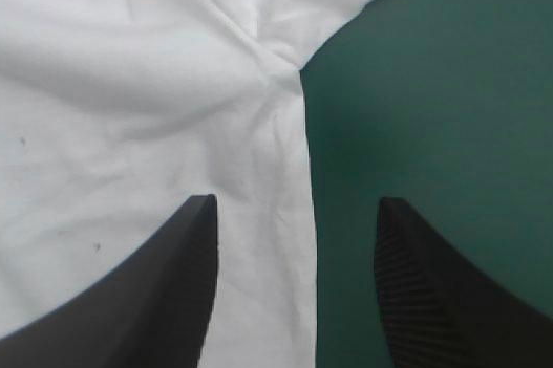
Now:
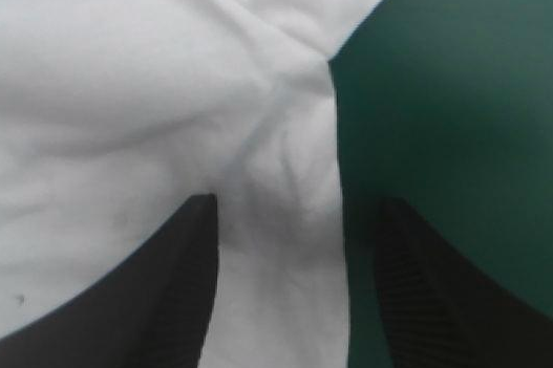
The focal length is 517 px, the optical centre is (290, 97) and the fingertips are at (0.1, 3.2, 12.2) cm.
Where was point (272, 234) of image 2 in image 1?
[267, 185]
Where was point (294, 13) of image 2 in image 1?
[280, 42]
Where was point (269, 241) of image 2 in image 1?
[265, 190]
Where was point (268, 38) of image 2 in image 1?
[266, 56]
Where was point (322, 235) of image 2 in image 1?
[298, 183]
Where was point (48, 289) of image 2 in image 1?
[117, 238]
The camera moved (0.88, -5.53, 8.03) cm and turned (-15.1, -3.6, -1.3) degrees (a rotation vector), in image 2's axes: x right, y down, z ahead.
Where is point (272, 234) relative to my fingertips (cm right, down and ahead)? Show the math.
Match in image 1: (267, 185)
Lens distortion: small
With the camera's turn undone = (267, 185) rotated by (15.1, 3.6, 1.3) degrees = (299, 48)
Parallax in y = 48 − 234 = -186 px
Pixels from centre = 48 − 97 = -49 px
Depth = (focal length × move down − pixels from centre × move ahead) ÷ parallax = (517 × (-5.53) − (-49) × 8.03) ÷ (-186) = (-2859.01 − (-393.47)) ÷ (-186) = -2465.54 ÷ (-186) = 13.3 cm
Right of the camera = (x − centre x) × depth ÷ focal length = (272 − 290) × 13.3 ÷ 517 = -0.5 cm
Down from the camera = (y − centre y) × depth ÷ focal length = (234 − 97) × 13.3 ÷ 517 = 3.5 cm
Offset = (right, down, depth) − fingertips = (-0.5, 3.5, 13.3) − (0.1, 3.2, 12.2) = (-0.6, 0.3, 1.1) cm
Between the fingers? maybe
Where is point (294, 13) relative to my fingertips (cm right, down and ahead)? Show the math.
Match in image 1: (280, 42)
Lens distortion: small
With the camera's turn undone = (280, 42) rotated by (15.1, 3.6, 1.3) degrees = (316, -103)
Parallax in y = -103 − 13 = -116 px
Pixels from centre = -103 − 97 = -200 px
Depth = (focal length × move down − pixels from centre × move ahead) ÷ parallax = (517 × (-5.53) − (-200) × 8.03) ÷ (-116) = (-2859.01 − (-1606)) ÷ (-116) = -1253.01 ÷ (-116) = 10.8 cm
Right of the camera = (x − centre x) × depth ÷ focal length = (294 − 290) × 10.8 ÷ 517 = 0.1 cm
Down from the camera = (y − centre y) × depth ÷ focal length = (13 − 97) × 10.8 ÷ 517 = -1.8 cm
Offset = (right, down, depth) − fingertips = (0.1, -1.8, 10.8) − (0.1, 3.2, 12.2) = (0.0, -5.0, -1.4) cm
Between the fingers? no
